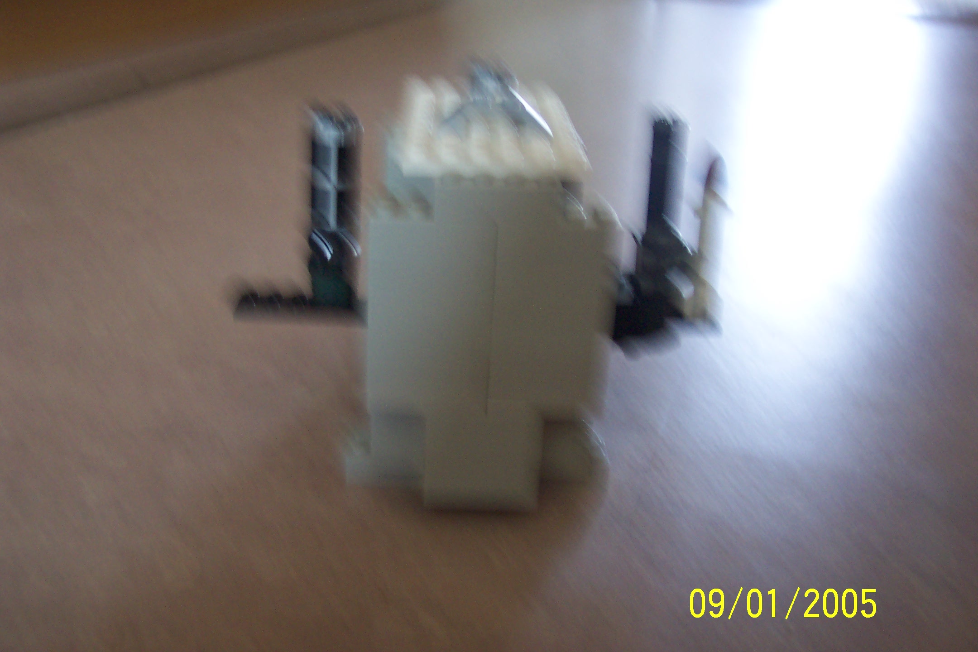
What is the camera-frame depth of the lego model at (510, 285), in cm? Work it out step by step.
Edge pixels: (235, 304), (717, 304)
Actual size across the line of sight: about 14.6 cm
Size in the image = 717 - 235 = 482 px
Focal length: about 1030 px
Distance from the camera = focal length * actual size / size in the image = 1030 * 14.6 / 482 = 31.2 cm
